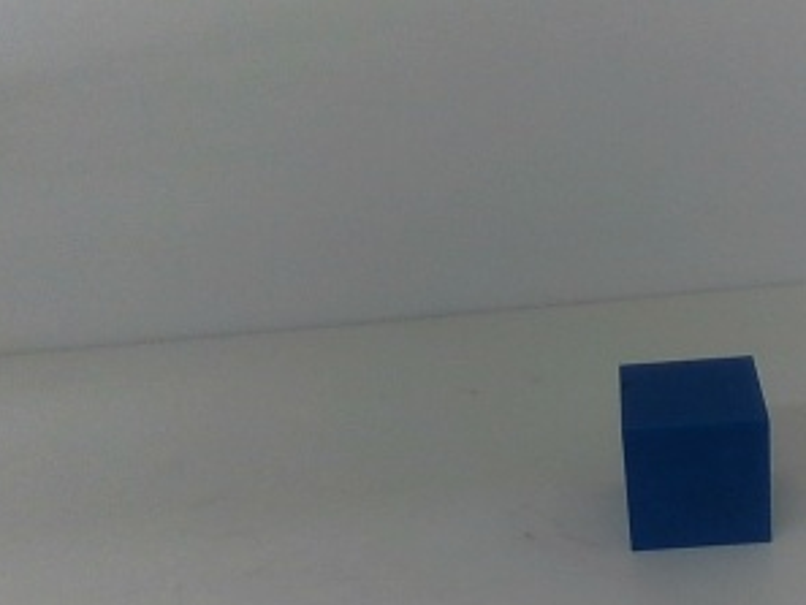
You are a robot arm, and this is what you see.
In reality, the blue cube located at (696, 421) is 50mm wide.
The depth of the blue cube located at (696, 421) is 426mm.
